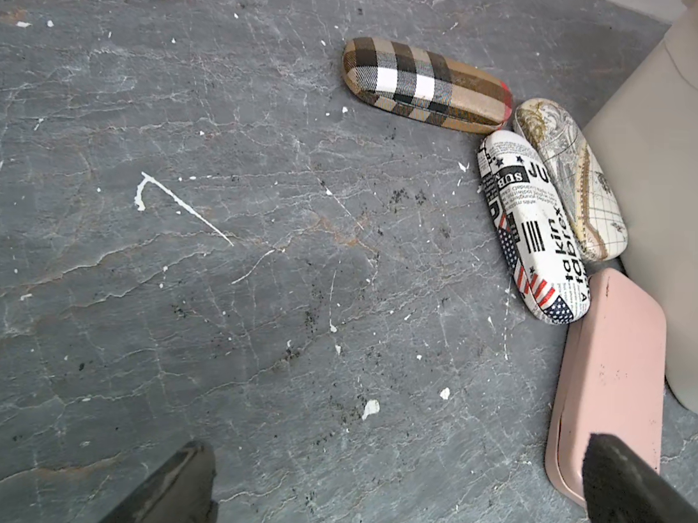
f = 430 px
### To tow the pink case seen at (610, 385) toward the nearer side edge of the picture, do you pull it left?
no

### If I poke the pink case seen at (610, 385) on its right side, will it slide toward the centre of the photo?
yes

